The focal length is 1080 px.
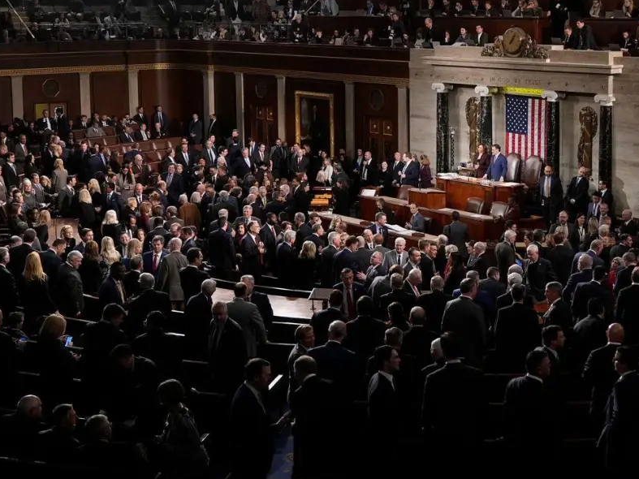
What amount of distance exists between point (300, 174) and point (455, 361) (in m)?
14.8

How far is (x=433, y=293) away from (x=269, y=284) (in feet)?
16.8

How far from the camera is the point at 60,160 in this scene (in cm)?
2158

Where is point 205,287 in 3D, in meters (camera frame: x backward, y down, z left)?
(-10.47, 0.46, 1.07)

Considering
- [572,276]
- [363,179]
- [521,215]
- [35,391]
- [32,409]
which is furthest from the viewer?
[363,179]

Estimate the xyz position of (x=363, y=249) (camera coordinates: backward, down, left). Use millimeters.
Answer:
(-13905, 129, -563)

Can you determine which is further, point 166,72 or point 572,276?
point 166,72

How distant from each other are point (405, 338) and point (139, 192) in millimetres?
11537

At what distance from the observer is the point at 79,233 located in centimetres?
1675

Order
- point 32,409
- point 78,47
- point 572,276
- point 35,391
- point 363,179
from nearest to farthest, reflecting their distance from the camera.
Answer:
point 32,409 → point 35,391 → point 572,276 → point 363,179 → point 78,47

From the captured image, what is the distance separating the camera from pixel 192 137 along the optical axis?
29.5m

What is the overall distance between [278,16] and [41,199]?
12.6 meters

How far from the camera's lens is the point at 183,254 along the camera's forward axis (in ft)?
46.0

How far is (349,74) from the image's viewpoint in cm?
2644

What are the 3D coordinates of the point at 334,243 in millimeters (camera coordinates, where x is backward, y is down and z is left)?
(-14792, 60, -202)

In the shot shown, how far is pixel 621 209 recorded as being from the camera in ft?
66.7

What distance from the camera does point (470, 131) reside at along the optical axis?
929 inches

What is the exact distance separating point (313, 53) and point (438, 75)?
4.67 metres

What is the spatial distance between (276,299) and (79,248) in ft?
9.27

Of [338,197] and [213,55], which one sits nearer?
[338,197]

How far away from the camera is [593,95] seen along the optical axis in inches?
815

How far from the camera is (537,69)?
70.2ft

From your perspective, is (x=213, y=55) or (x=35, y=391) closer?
(x=35, y=391)
